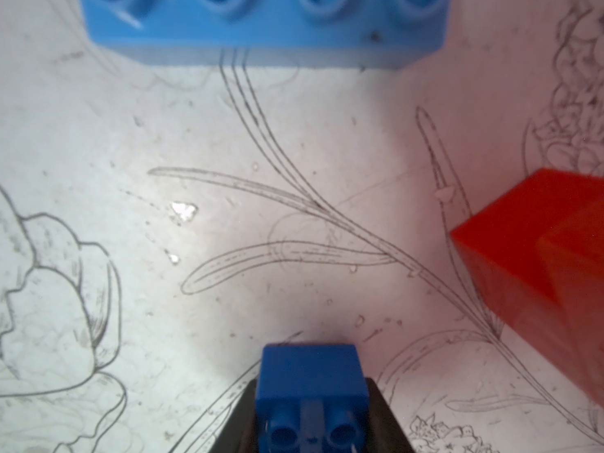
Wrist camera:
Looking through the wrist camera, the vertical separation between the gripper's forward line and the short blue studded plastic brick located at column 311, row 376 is 0.016 m up.
